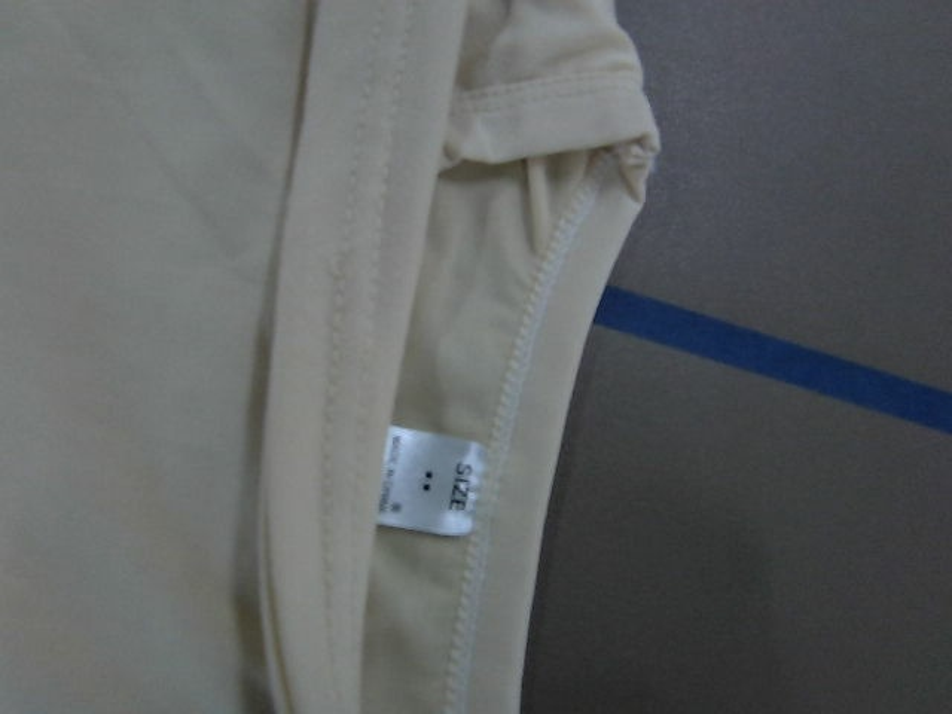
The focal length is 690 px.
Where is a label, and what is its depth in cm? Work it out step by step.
Pixel: (432, 469)
Opposite edges: (383, 474), (478, 492)
Span in pixels = √((478 - 383)² + (492 - 474)²) = 97 px
Actual span ≈ 2.1 cm
Depth = focal length × actual span / span in pixels = 690 × 2.1 / 97 = 14.9 cm
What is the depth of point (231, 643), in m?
0.134
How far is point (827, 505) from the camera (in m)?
0.161
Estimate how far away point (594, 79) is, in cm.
16.0
